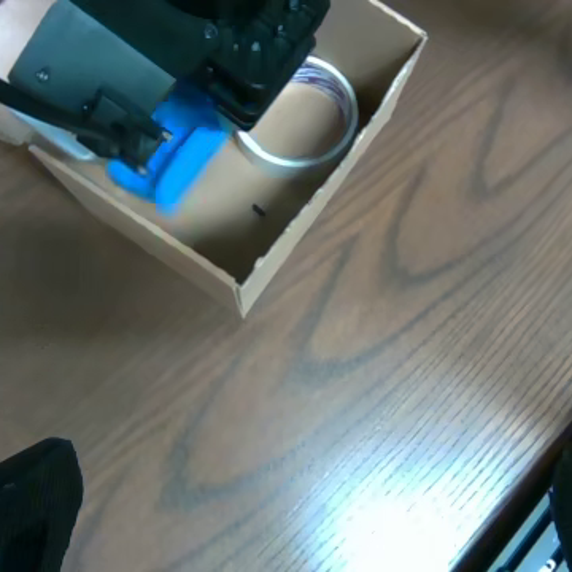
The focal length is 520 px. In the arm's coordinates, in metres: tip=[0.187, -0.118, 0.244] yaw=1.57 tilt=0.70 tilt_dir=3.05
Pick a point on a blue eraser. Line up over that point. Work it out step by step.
Blue eraser: at (186, 112)
Spot straight below the gripper: (276, 430)
Error right in the picture ≈ -0.058 m
Error up in the picture ≈ 0.177 m
Picture right, in the arm's axes = (cos(yaw), sin(yaw)) = (cos(1.57), sin(1.57)) = (0.001, 1.000)
Picture up, in the arm's axes = (-sin(yaw), cos(yaw)) = (-1.000, 0.001)
Move = error right * picture right + error up * picture up = -0.058 * (0.001, 1.000) + 0.177 * (-1.000, 0.001) = (-0.177, -0.058) m
Goal = tip + move = (0.187, -0.118) + (-0.177, -0.058) = (0.010, -0.176) m
Distance to move = sqrt((-0.177)^2 + (-0.058)^2) = 0.186 m
Lined up already (within 0.02 m)? 0.186 >= 0.02, so no
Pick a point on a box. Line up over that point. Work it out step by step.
Box: at (224, 245)
Spot straight below the gripper: (276, 430)
Error right in the picture ≈ -0.040 m
Error up in the picture ≈ 0.126 m
Picture right, in the arm's axes = (cos(yaw), sin(yaw)) = (cos(1.57), sin(1.57)) = (0.001, 1.000)
Picture up, in the arm's axes = (-sin(yaw), cos(yaw)) = (-1.000, 0.001)
Move = error right * picture right + error up * picture up = -0.040 * (0.001, 1.000) + 0.126 * (-1.000, 0.001) = (-0.126, -0.040) m
Goal = tip + move = (0.187, -0.118) + (-0.126, -0.040) = (0.061, -0.158) m
Distance to move = sqrt((-0.126)^2 + (-0.040)^2) = 0.132 m
Lined up already (within 0.02 m)? 0.132 >= 0.02, so no
